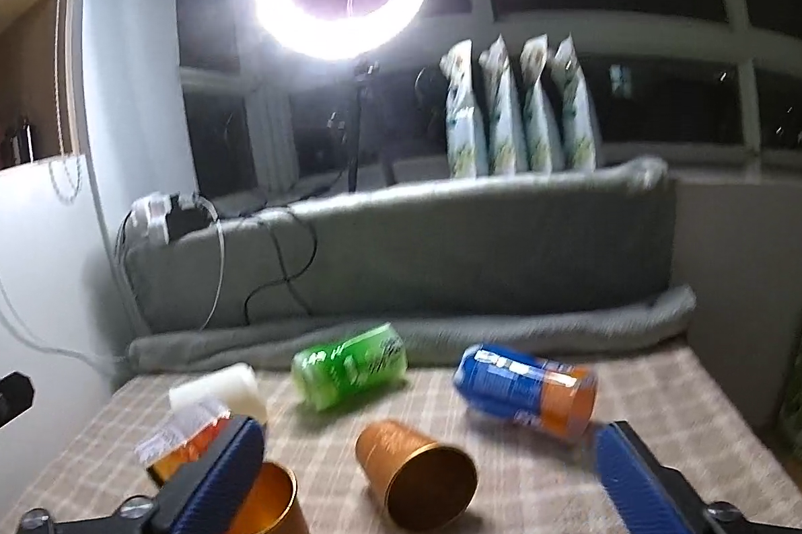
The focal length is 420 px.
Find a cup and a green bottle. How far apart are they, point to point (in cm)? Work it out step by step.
Cup: pixel (424, 480), depth ≈ 30.2 cm
Green bottle: pixel (327, 374), depth ≈ 41.9 cm
Offset in the image plane ≈ 12.0 cm
Depth offset = 41.9 - 30.2 = 11.7 cm
Total distance = √(offset in the image plane² + depth offset²) = √(12.0² + 11.7²) = 16.8 cm
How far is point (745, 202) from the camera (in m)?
0.420
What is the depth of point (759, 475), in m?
0.231
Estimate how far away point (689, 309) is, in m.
0.415
